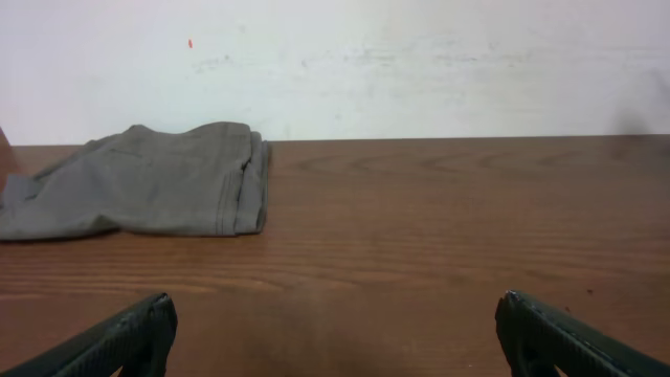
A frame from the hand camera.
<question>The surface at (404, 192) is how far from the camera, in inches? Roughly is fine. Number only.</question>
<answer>18</answer>
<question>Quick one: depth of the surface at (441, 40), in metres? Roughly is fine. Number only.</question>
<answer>0.53</answer>
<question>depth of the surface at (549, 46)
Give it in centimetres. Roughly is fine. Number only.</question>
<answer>54</answer>
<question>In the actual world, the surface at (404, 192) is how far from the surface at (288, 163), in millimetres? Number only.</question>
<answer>188</answer>
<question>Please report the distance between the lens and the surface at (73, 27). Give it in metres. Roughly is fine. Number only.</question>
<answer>0.51</answer>
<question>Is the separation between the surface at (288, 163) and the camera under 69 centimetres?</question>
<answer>Yes</answer>
